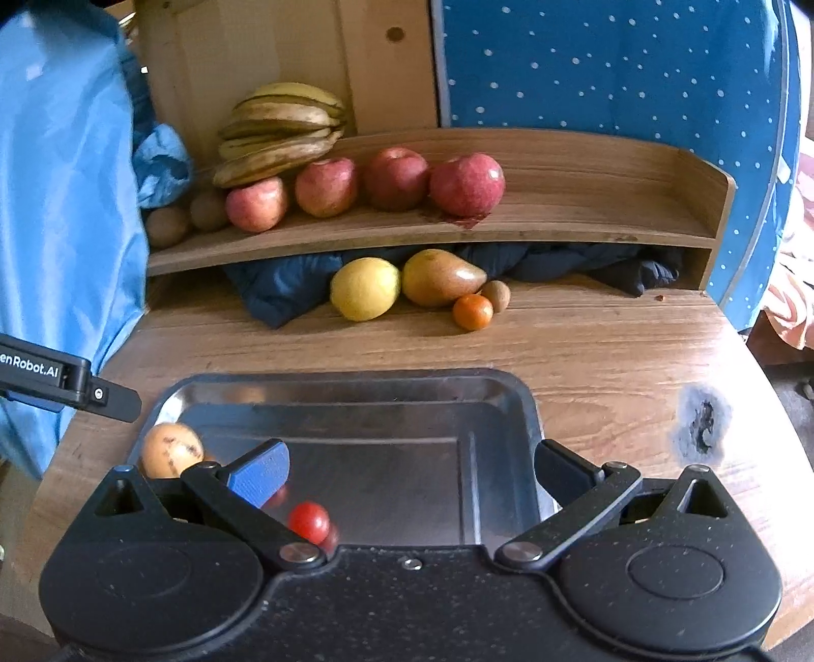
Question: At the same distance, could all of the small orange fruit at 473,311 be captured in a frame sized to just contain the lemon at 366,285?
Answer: Yes

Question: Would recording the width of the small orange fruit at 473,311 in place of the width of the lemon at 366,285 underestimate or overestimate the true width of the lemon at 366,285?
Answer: Underestimate

